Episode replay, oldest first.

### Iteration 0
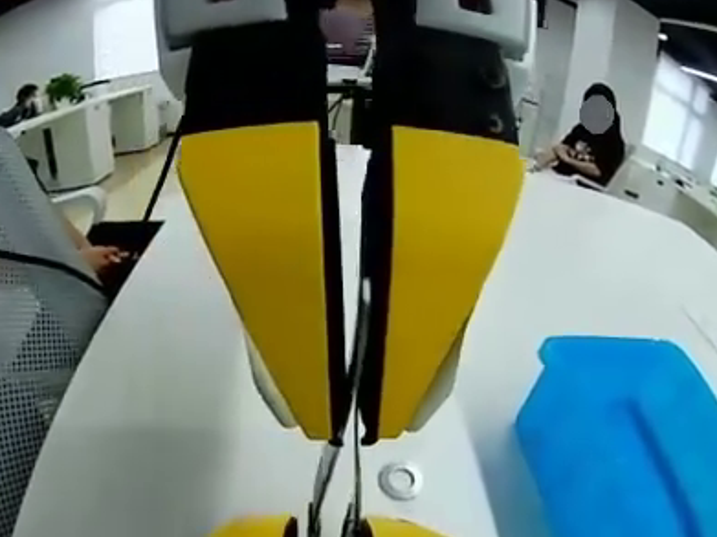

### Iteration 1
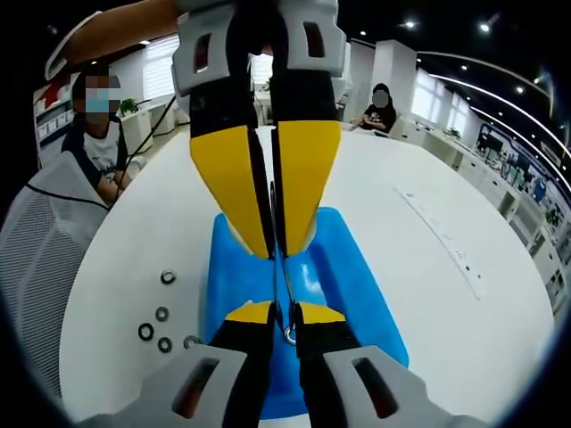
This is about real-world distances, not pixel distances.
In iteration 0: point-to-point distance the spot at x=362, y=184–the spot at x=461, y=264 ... 44.5 centimetres
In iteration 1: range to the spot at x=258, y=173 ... 6.4 centimetres

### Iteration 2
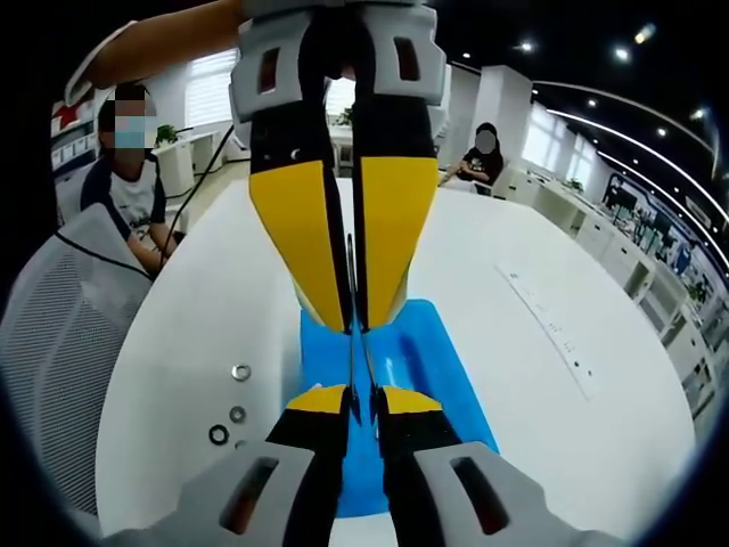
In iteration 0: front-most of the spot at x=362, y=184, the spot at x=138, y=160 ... The spot at x=362, y=184

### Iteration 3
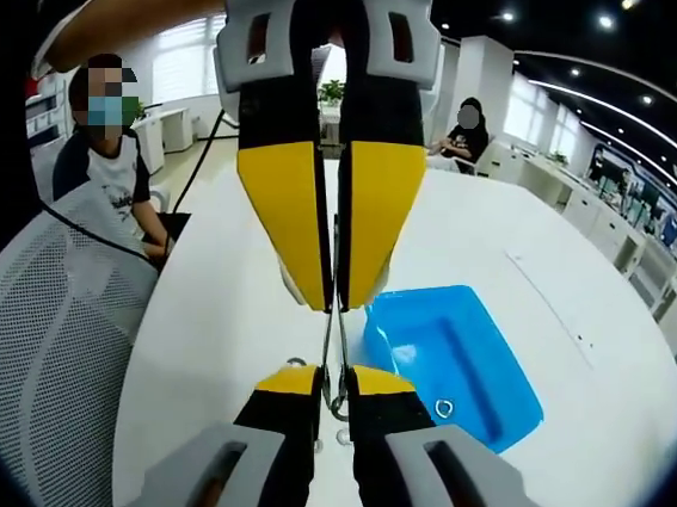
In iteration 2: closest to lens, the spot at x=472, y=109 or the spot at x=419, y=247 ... The spot at x=419, y=247

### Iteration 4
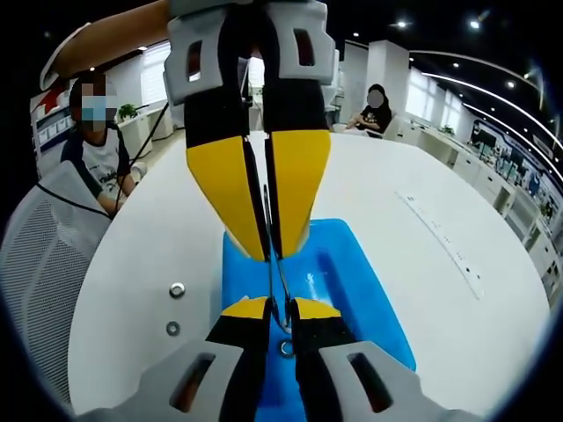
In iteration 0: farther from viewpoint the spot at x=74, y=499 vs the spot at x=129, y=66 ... The spot at x=129, y=66
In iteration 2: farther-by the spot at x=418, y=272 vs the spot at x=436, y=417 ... 27.7 centimetres
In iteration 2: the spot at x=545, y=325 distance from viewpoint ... 29.1 centimetres
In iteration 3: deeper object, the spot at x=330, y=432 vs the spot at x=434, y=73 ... The spot at x=330, y=432
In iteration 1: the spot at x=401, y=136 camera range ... 325.7 centimetres
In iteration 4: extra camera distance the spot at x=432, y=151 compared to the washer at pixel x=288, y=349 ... 194.3 centimetres
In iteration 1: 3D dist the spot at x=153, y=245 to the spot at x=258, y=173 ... 21.1 centimetres
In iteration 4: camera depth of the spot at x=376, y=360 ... 4.5 centimetres
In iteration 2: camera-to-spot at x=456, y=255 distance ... 40.9 centimetres
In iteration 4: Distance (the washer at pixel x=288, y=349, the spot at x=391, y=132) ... 427.2 centimetres
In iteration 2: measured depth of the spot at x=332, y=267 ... 6.3 centimetres
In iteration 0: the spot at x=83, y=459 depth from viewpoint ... 12.9 centimetres
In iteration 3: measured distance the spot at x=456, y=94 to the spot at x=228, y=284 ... 472.5 centimetres
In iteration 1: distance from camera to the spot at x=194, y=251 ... 19.8 centimetres
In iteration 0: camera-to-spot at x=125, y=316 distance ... 22.2 centimetres
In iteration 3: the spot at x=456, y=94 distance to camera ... 340.8 centimetres
